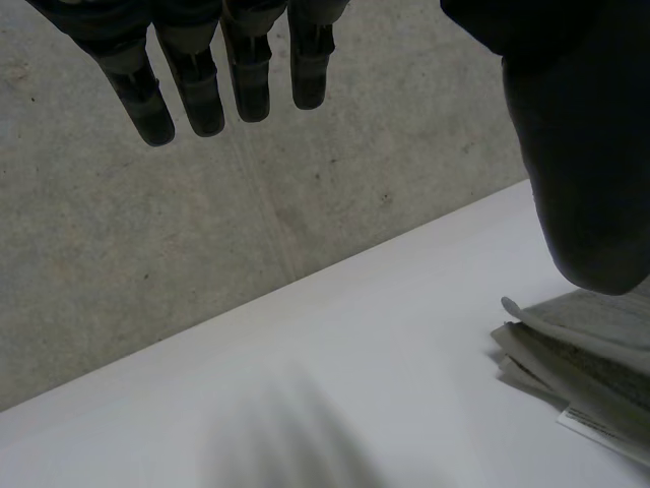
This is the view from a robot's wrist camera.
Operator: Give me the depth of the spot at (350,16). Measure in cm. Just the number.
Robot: 67.0
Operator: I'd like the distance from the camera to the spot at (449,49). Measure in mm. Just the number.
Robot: 745
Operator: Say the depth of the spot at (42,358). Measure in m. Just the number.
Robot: 0.557
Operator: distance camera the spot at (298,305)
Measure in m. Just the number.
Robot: 0.548
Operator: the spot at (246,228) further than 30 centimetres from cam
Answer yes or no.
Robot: yes
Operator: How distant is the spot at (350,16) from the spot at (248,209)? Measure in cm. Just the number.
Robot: 37.1
